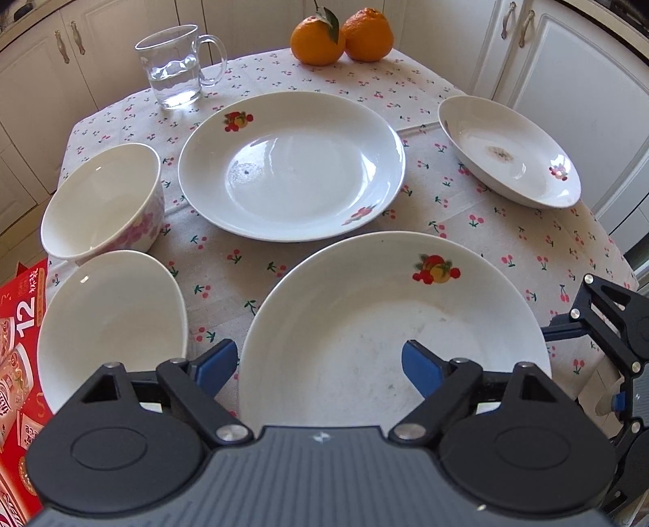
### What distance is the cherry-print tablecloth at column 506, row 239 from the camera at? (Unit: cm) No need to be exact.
about 23 cm

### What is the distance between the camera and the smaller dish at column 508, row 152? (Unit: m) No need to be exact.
about 0.28 m

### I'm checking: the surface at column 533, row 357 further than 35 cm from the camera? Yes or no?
no

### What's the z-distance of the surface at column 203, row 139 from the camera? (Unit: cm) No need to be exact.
about 23 cm

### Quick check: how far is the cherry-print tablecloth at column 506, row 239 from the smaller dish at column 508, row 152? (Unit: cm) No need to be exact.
about 14 cm

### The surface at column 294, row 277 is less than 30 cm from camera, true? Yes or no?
yes

